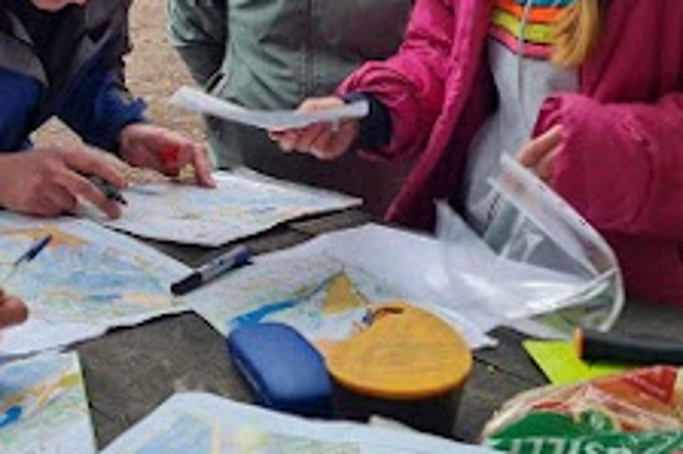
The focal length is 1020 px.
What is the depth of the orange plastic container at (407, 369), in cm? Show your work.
Opposite edges: (324, 364), (474, 364)
Real span across the view ≈ 16.1 cm
Span in pixels = 474 - 324 = 150 px
Distance from the camera = focal length * real span / span in pixels = 1020 * 16.1 / 150 = 109.5 cm
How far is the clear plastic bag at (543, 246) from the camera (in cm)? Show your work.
Opposite edges: (439, 202), (572, 335)
Real span across the view ≈ 27.8 cm
Span in pixels = sqrt((572 - 439)^2 + (335 - 202)^2) = 188 px
Distance from the camera = focal length * real span / span in pixels = 1020 * 27.8 / 188 = 150.8 cm
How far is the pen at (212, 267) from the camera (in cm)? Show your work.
Opposite edges: (170, 292), (252, 248)
Real span across the view ≈ 14.3 cm
Span in pixels = sqrt((252 - 170)^2 + (292 - 248)^2) = 93 px
Distance from the camera = focal length * real span / span in pixels = 1020 * 14.3 / 93 = 156.8 cm
